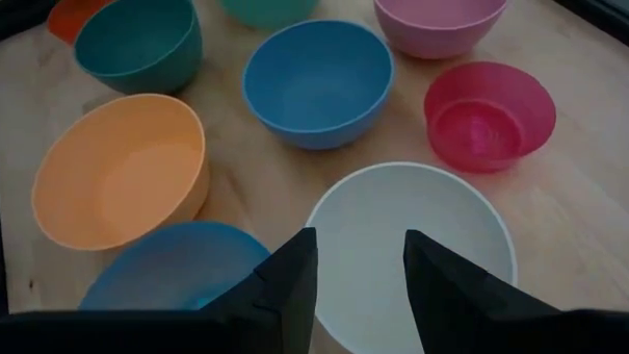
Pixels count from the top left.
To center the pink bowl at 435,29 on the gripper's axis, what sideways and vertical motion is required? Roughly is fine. right 0.10 m / up 0.08 m
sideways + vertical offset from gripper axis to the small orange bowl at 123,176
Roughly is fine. left 0.24 m / down 0.07 m
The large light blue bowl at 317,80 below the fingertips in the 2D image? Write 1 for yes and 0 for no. 0
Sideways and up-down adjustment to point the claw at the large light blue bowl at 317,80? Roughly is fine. left 0.02 m / up 0.03 m
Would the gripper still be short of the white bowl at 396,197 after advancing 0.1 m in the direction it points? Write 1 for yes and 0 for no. 1
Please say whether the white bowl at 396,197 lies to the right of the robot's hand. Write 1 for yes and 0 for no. 1
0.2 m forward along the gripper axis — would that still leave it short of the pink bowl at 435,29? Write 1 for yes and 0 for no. 1
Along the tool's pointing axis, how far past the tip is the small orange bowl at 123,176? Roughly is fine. 0.27 m
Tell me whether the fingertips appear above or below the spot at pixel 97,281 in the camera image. above
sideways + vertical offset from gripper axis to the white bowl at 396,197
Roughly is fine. right 0.05 m / down 0.05 m
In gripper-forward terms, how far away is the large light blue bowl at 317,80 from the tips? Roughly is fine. 0.32 m
